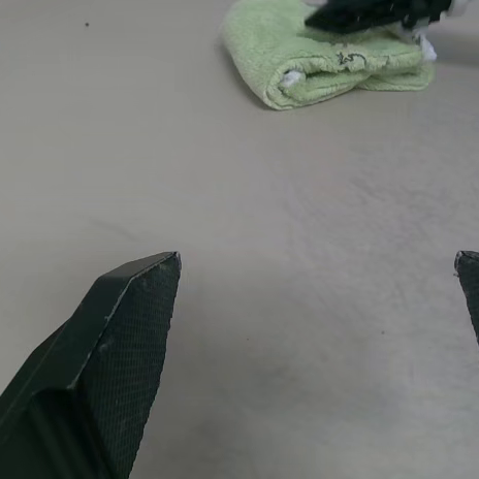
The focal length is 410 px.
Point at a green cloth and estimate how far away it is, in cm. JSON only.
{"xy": [269, 42], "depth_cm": 28.0}
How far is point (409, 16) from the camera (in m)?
0.27
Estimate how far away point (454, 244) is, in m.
0.21
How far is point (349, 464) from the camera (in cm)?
14.0
